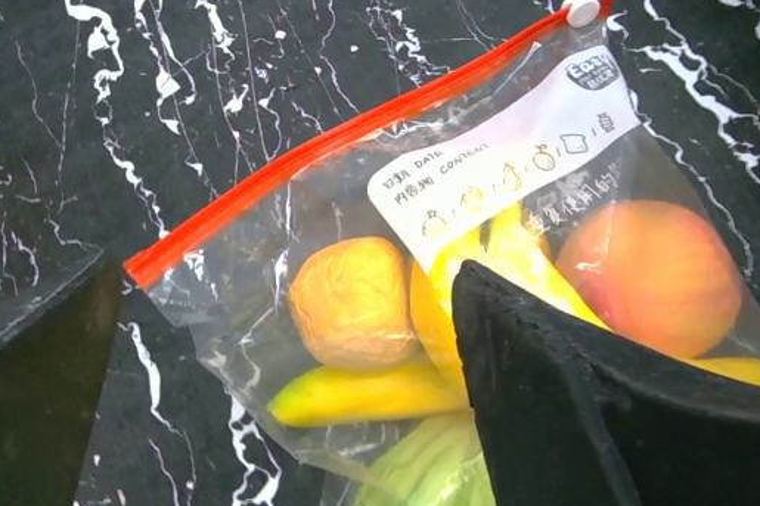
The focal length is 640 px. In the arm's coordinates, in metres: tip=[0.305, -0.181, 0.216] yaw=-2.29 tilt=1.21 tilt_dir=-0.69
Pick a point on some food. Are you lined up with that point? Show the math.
Food: at (648, 266)
Spot straight below the gripper: (318, 336)
Offset right in the image ~ 0.133 m
Offset up in the image ~ 0.023 m
Image right, in the arm's axes = (cos(yaw), sin(yaw)) = (cos(-2.29), sin(-2.29)) = (-0.659, -0.752)
Image up, in the arm's axes = (-sin(yaw), cos(yaw)) = (0.752, -0.659)
Move = offset right * image right + offset up * image up = 0.133 * (-0.659, -0.752) + 0.023 * (0.752, -0.659) = (-0.070, -0.115) m
Goal = tip + move = (0.305, -0.181) + (-0.070, -0.115) = (0.235, -0.296) m
Distance to move = sqrt((-0.070)**2 + (-0.115)**2) = 0.135 m
Lined up (within 0.02 m)? 0.135 >= 0.02, so no
